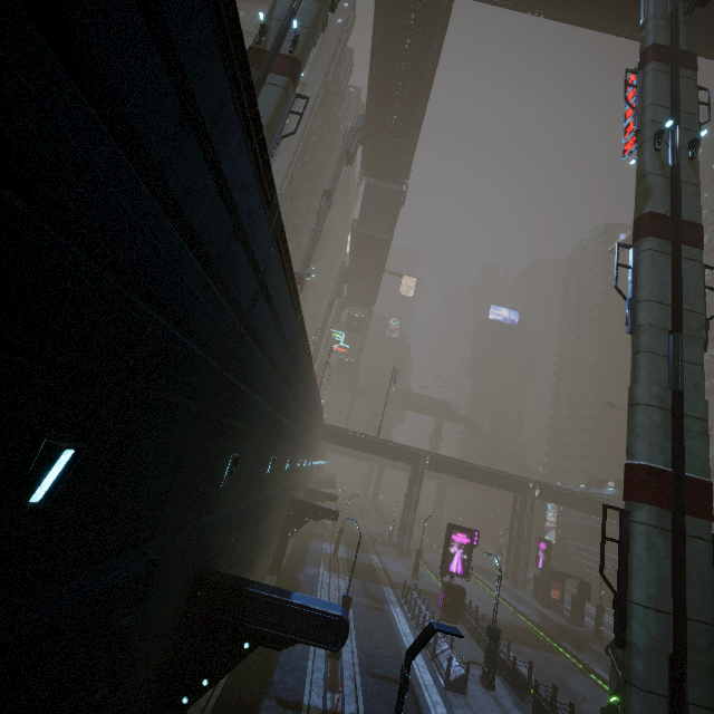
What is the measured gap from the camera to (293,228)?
42.9 meters

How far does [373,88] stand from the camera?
33.7m

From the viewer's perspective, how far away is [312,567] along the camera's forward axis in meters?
28.0

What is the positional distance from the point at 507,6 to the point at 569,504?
4905 cm

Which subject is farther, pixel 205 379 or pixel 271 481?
pixel 271 481

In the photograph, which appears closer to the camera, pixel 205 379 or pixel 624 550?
pixel 205 379

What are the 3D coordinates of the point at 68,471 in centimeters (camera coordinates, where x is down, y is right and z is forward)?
(110, -278, 344)

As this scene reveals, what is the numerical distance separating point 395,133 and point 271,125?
29.1m

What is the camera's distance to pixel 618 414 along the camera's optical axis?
7700cm

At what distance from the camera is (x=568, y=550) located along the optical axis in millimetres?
52875

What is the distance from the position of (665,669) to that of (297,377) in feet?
44.5

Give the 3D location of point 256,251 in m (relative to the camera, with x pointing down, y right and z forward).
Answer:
(-1.92, -1.84, 6.50)

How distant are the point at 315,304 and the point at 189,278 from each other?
75.2 m

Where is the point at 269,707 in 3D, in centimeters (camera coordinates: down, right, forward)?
(1159, -289, 1180)

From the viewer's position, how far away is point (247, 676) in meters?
13.0

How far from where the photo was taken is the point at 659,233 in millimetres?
12562

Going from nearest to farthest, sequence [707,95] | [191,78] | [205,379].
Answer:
[191,78] < [205,379] < [707,95]

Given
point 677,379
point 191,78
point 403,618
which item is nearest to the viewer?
point 191,78

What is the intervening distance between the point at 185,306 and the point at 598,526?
2395 inches

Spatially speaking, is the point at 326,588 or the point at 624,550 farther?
the point at 326,588

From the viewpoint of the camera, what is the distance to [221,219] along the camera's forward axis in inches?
194

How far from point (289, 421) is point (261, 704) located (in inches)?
378

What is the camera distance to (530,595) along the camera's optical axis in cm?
3888
